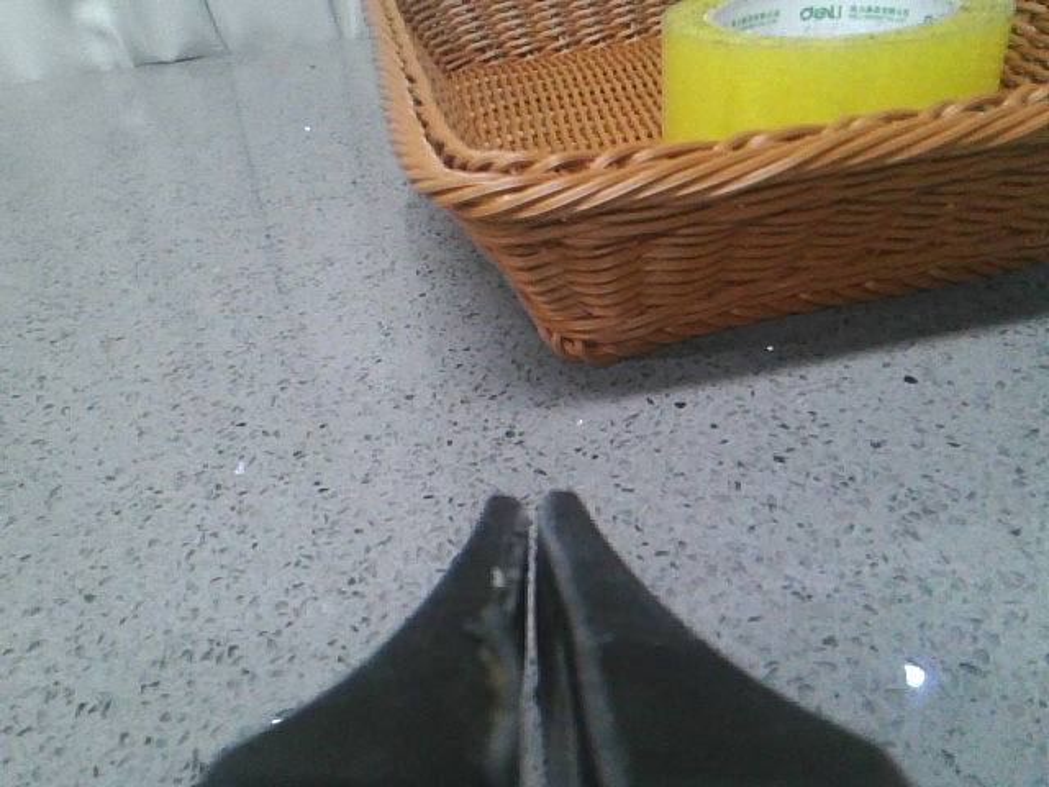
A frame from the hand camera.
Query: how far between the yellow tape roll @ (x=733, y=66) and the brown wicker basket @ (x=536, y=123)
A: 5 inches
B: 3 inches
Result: A: 5 inches
